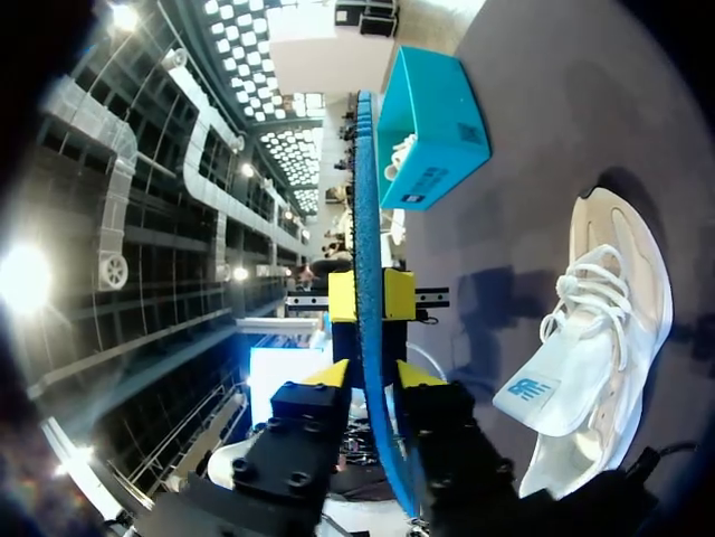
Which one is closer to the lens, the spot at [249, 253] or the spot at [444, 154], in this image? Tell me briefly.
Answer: The nearer one is the spot at [444, 154].
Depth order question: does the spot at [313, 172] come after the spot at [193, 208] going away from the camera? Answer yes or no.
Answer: yes
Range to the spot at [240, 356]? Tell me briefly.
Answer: 23.4ft or so.
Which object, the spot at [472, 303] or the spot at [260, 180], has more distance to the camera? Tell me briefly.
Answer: The spot at [260, 180].
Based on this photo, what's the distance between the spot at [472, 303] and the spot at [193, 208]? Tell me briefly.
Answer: 23.5ft
